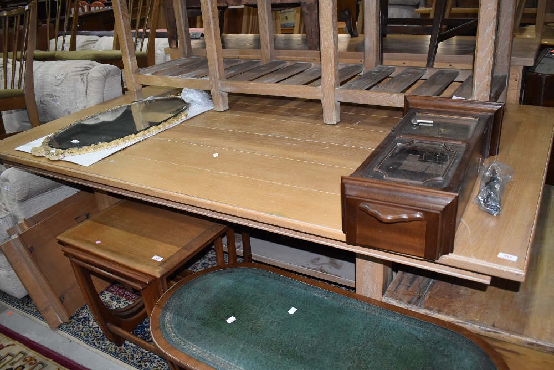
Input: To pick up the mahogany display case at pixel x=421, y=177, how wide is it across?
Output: Approximately 29.1 cm.
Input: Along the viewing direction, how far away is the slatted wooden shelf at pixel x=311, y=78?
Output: Approximately 283.5 cm.
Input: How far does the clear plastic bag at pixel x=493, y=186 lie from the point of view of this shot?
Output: Approximately 213.6 cm.
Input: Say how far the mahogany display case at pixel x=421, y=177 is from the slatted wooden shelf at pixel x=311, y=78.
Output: Approximately 98.9 cm.
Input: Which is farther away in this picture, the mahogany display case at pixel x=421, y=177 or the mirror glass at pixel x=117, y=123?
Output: The mirror glass.
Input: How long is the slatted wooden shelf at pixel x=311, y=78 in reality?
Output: Approximately 139.3 cm.
